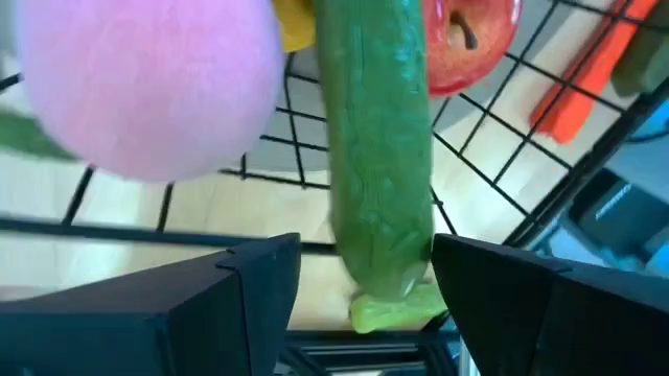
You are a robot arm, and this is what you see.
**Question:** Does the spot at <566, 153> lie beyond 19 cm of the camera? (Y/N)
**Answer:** Y.

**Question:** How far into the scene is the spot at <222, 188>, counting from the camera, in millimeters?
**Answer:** About 239 mm.

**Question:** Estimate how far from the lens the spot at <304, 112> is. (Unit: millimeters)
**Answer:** Approximately 220 mm.

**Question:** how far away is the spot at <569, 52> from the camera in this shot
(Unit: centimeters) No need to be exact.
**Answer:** Around 26 cm.

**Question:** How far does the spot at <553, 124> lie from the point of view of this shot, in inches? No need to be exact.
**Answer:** It's about 10 in away.

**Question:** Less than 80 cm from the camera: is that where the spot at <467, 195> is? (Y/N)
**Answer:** Y.

